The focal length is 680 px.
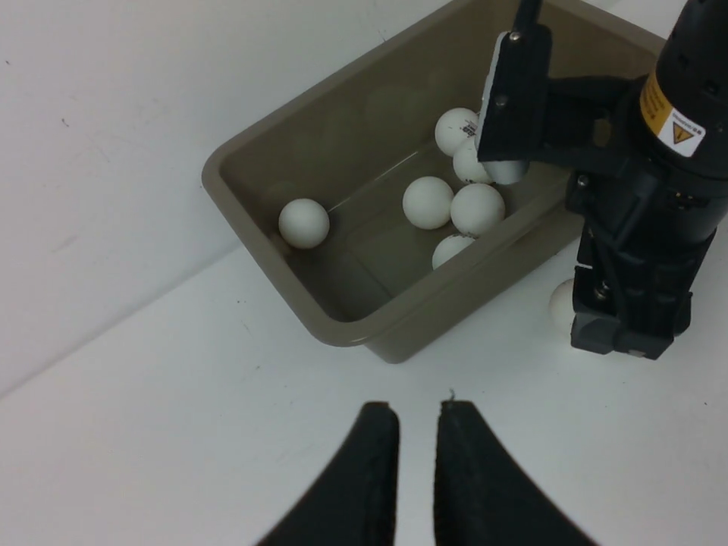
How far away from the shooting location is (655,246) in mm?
306

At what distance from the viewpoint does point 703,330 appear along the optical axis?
1.363 ft

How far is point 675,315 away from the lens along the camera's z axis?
0.992 ft

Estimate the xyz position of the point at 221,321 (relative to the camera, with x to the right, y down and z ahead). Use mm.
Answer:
(-111, 38, 541)

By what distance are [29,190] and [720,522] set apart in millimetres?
466

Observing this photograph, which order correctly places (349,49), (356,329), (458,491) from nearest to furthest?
(458,491)
(356,329)
(349,49)

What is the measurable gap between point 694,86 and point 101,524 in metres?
0.431

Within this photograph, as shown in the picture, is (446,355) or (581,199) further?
(446,355)

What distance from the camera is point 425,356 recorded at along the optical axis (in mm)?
465

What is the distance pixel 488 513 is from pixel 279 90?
0.484m

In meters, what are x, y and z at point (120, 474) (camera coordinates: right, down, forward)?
(-0.166, 0.138, 0.480)

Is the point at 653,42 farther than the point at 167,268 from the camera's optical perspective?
No

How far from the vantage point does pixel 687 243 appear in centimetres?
30.1

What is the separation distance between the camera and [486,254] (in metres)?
0.388

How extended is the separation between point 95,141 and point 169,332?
0.156 metres

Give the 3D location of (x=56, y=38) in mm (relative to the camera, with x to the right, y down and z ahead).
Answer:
(-184, -141, 427)

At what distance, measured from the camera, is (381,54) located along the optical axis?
53.3 centimetres

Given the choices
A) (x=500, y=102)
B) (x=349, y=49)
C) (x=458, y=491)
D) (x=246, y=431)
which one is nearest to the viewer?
(x=458, y=491)

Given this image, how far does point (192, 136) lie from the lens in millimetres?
511

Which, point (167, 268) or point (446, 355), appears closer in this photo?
point (446, 355)

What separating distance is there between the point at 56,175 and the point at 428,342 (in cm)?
27.5

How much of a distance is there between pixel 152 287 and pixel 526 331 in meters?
0.306

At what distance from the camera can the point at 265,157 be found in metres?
0.528
